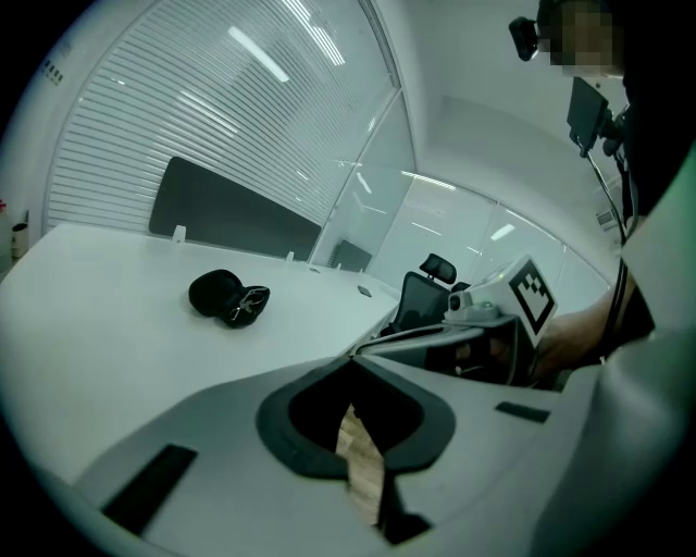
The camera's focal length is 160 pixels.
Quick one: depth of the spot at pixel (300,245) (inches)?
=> About 33.9 in.
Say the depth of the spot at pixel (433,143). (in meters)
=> 1.723 m or so.
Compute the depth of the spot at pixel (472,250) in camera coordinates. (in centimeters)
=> The spot at pixel (472,250) sits about 163.8 cm away.
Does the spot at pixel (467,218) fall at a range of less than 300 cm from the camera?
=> Yes.
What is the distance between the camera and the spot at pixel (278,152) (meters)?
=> Around 0.540 m.
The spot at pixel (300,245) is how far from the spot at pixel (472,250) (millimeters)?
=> Around 1886 mm, point to point.
